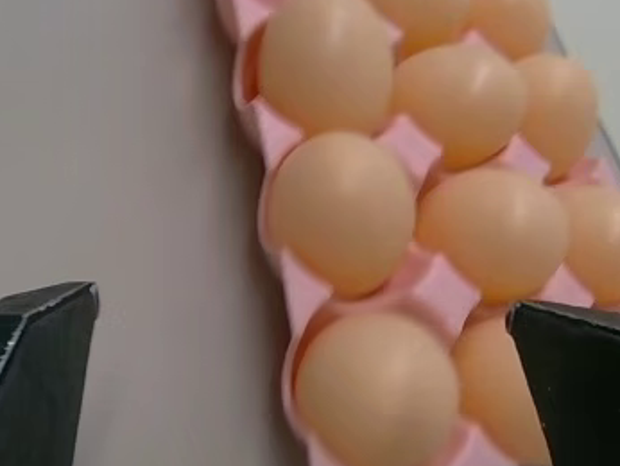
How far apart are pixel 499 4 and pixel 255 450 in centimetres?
17.6

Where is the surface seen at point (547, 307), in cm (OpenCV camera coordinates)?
(3.2, 1.0, 9.8)

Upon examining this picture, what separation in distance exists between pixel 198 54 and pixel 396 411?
5.61 inches

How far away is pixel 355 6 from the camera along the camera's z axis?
203 millimetres

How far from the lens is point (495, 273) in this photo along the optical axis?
193mm

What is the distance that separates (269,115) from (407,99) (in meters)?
0.048

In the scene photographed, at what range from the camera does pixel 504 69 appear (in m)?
0.220

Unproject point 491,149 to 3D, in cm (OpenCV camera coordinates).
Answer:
(5.5, -2.5, 22.1)

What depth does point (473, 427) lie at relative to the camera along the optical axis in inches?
6.96

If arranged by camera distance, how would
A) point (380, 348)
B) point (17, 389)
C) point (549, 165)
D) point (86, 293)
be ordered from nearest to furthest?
point (17, 389) < point (86, 293) < point (380, 348) < point (549, 165)

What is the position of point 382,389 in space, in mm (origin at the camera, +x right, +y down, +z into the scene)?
(16, 34, 154)

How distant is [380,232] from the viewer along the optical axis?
0.579 ft

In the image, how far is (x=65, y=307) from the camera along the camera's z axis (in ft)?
0.280

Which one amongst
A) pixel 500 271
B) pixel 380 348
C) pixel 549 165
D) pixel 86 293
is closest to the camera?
pixel 86 293

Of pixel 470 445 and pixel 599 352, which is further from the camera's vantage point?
pixel 470 445

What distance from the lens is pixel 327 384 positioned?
0.520ft

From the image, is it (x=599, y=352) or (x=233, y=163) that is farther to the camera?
(x=233, y=163)

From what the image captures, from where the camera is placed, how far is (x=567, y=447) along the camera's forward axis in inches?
3.54

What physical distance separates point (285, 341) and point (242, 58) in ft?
0.270

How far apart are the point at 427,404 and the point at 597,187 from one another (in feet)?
0.379

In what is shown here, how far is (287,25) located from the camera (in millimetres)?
199

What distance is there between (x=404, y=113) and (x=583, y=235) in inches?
2.53
